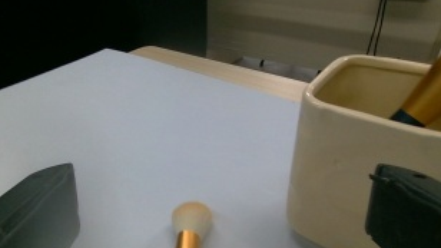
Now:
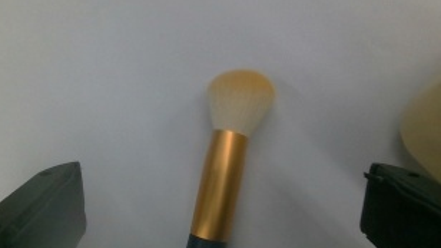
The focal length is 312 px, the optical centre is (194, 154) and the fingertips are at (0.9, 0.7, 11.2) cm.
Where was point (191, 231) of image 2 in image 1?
out of view
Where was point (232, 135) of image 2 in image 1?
[189, 233]
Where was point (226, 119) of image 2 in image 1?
[184, 223]
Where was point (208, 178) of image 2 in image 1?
out of view
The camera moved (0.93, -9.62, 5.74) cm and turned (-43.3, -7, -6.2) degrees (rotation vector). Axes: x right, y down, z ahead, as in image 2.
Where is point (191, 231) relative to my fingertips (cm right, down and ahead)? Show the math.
Match in image 1: out of view, so can't triangulate
Depth by eye ~ 13.3 cm
Right of the camera = (x - centre x) * depth / focal length = (191 - 194) * 13.3 / 312 = -0.1 cm
Down from the camera = (y - centre y) * depth / focal length = (231 - 154) * 13.3 / 312 = 3.3 cm
From the fingertips = (right, down, depth) - fingertips = (-0.1, 3.3, 13.3) - (0.9, 0.7, 11.2) = (-1.0, 2.6, 2.1) cm
Would closing now pinch that exact spot? no
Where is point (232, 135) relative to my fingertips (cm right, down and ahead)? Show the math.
Match in image 1: (189, 233)
Lens distortion: small
Without the rotation = (189, 233) rotated by (43.3, 7, 6.2) degrees = (236, -18)
Parallax in y = -18 - 135 = -153 px
Pixels from centre = -18 - 154 = -172 px
Depth = (focal length * move down - pixels from centre * move ahead) / parallax = (312 * (-9.62) - (-172) * 5.74) / (-153) = (-3001.44 - (-987.28)) / (-153) = -2014.16 / (-153) = 13.2 cm
Right of the camera = (x - centre x) * depth / focal length = (232 - 194) * 13.2 / 312 = 1.6 cm
Down from the camera = (y - centre y) * depth / focal length = (135 - 154) * 13.2 / 312 = -0.8 cm
From the fingertips = (right, down, depth) - fingertips = (1.6, -0.8, 13.2) - (0.9, 0.7, 11.2) = (0.7, -1.5, 2.0) cm
Would closing now pinch that exact spot? no
